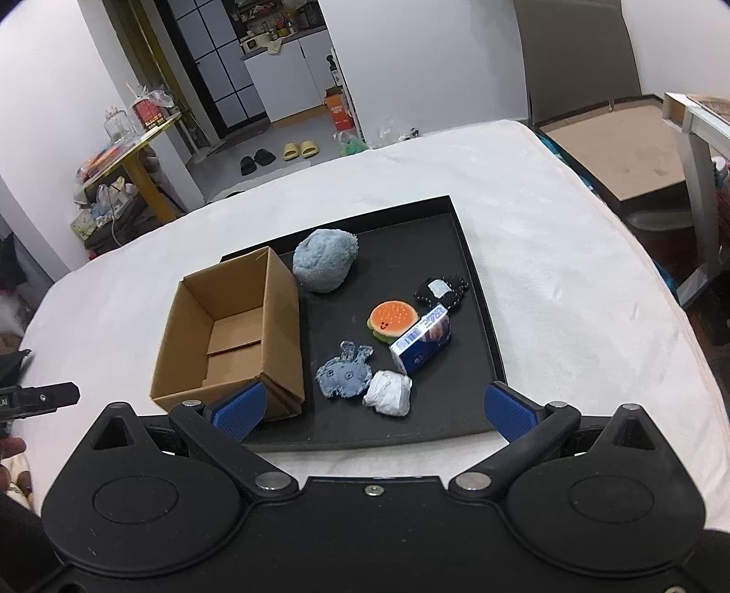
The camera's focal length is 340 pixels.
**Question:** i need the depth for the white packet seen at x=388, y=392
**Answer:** Somewhere near 12 inches.

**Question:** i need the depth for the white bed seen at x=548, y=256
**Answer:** Somewhere near 16 inches.

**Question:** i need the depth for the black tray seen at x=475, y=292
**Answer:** Somewhere near 16 inches.

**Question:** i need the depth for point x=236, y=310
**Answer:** Somewhere near 18 inches.

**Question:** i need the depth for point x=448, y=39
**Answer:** Somewhere near 46 inches.

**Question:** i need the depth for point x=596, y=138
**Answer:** Somewhere near 21 inches.

